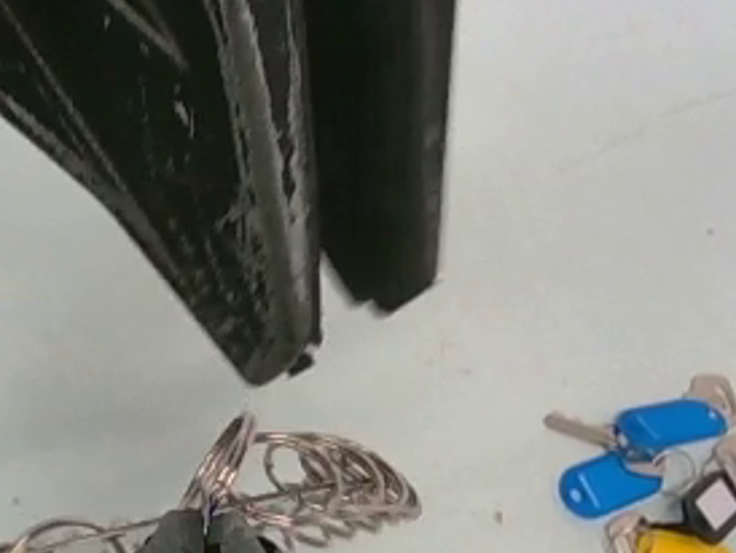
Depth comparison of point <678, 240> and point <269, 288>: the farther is point <678, 240>.
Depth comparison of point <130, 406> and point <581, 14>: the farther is point <581, 14>.
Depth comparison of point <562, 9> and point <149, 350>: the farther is point <562, 9>.
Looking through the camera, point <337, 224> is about 5.2 inches away.
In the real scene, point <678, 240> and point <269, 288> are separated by 16.2 inches, point to point.
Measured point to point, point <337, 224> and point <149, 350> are 10.0 inches apart.
